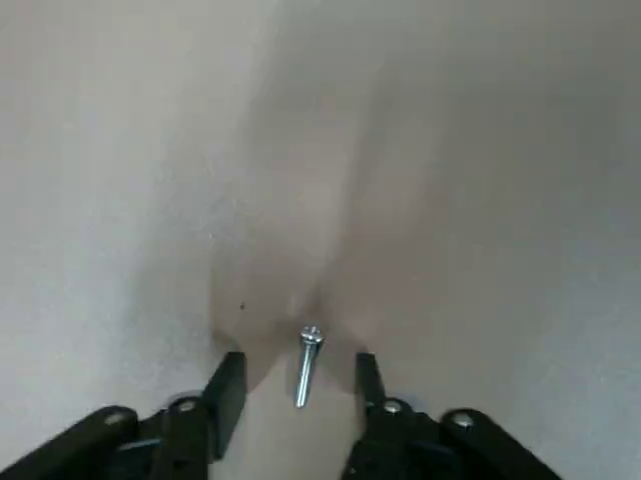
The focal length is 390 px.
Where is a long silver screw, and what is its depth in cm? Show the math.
Pixel: (307, 361)
Opposite edges: (305, 404), (313, 325)
Apparent size = √((313 - 305)² + (404 - 325)²) = 79 px
True size ≈ 3.4 cm
Distance from the camera = focal length × true size / apparent size = 390 × 3.4 / 79 = 16.8 cm
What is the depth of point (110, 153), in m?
0.144
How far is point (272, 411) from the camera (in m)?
0.161
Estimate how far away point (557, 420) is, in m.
0.161
